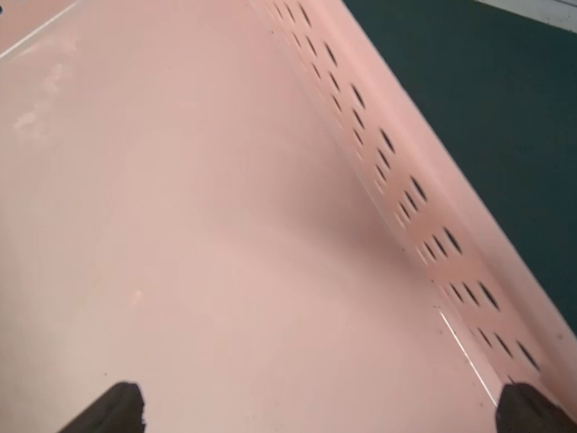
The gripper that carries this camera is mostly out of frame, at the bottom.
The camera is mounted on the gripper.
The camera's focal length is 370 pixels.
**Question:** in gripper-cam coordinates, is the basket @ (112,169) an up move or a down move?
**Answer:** Up.

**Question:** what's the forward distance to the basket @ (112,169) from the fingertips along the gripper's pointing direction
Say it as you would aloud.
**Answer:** Four inches.

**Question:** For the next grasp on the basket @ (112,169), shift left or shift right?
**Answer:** Left.

